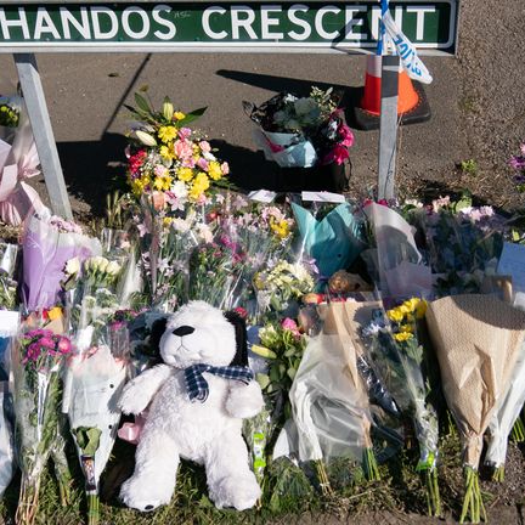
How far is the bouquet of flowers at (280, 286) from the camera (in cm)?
397.1
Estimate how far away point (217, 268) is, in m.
3.928
